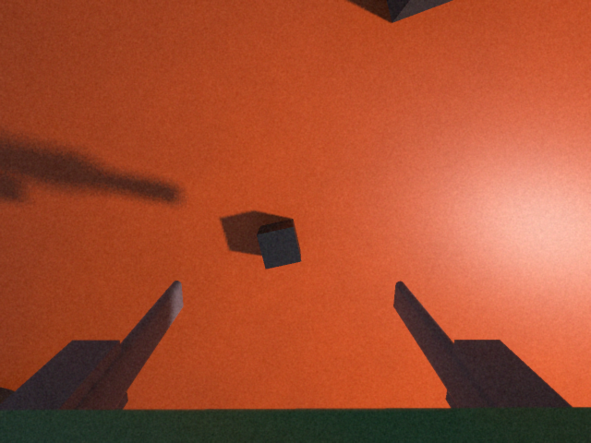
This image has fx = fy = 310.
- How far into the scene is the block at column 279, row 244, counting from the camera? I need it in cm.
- About 23.8 cm.
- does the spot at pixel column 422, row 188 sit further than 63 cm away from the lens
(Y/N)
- N
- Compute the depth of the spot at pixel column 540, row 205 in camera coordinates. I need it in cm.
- Close to 26.2 cm.
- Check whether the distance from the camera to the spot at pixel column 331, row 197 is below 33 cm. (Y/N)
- Y
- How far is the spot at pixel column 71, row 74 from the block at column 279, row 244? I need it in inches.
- It's about 8.1 in.
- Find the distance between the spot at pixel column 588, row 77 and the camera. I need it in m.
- It's roughly 0.240 m from the lens.
